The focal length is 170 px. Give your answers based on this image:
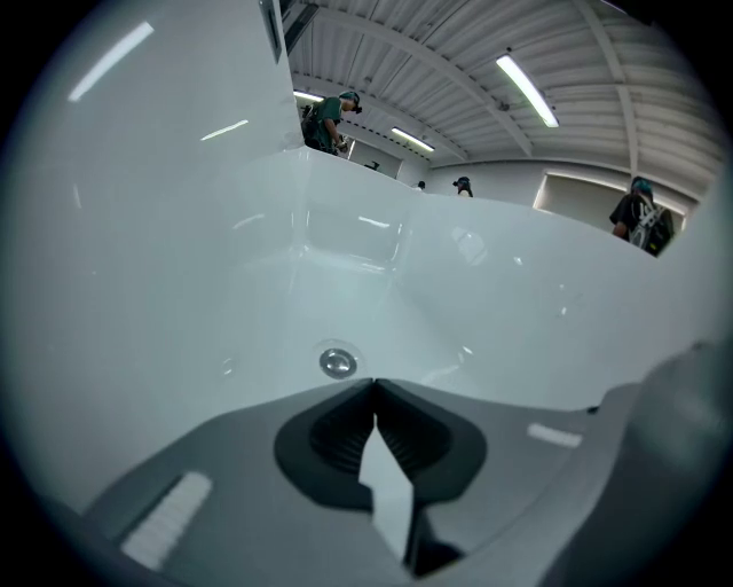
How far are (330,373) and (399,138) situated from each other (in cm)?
612.6

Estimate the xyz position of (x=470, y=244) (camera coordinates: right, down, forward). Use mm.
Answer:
(332, -156, 516)

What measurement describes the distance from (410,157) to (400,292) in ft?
19.842

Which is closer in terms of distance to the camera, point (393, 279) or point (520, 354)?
point (520, 354)

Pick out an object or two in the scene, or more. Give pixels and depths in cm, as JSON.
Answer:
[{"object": "small round metal drain", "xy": [336, 362], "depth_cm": 28.4}]

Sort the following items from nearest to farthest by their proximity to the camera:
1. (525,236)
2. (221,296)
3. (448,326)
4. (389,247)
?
(221,296) → (525,236) → (448,326) → (389,247)

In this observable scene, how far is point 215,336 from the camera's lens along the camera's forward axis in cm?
22.6

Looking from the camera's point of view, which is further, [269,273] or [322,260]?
[322,260]

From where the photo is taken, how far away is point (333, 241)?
29.27 inches

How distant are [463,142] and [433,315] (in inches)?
197.75

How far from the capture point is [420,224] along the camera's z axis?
75.8 cm

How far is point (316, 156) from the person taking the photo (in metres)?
0.630

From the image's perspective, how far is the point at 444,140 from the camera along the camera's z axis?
3.313 metres

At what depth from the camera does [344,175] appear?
683 mm

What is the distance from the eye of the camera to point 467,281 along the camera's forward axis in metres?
0.497

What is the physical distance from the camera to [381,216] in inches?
30.33

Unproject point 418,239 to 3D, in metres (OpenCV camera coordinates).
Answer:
(0.220, -0.239, 0.750)

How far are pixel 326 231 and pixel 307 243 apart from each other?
10.2 centimetres
